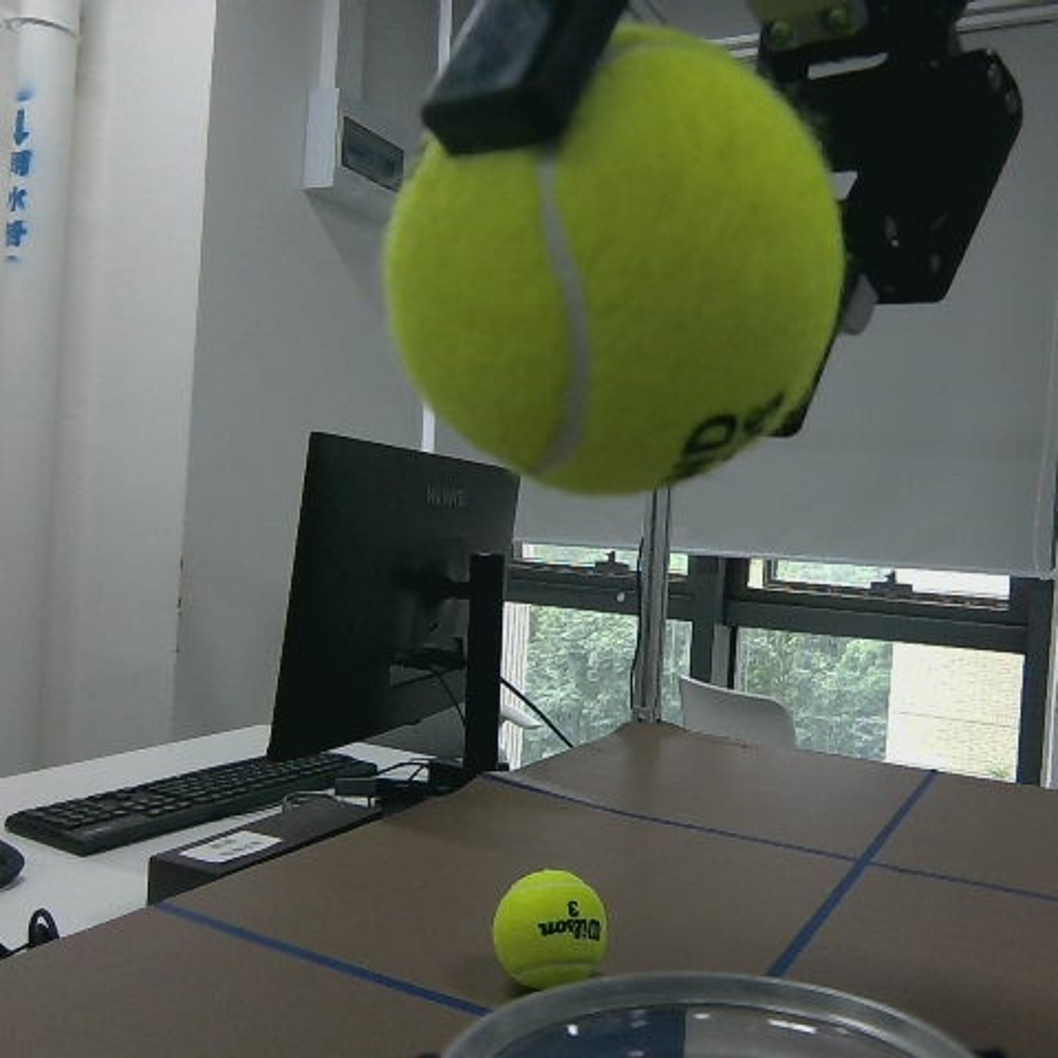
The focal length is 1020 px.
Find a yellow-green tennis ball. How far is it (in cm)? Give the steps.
Pixel: (618, 292)
Opposite edges: (423, 396), (818, 154)
Apparent size = sqrt((818 - 423)^2 + (396 - 154)^2) = 463 px
Actual size ≈ 6.8 cm
Depth = focal length * actual size / apparent size = 1020 * 6.8 / 463 = 15.0 cm
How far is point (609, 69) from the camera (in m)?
0.139
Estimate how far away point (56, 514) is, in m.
2.302
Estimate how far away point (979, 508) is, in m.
2.424
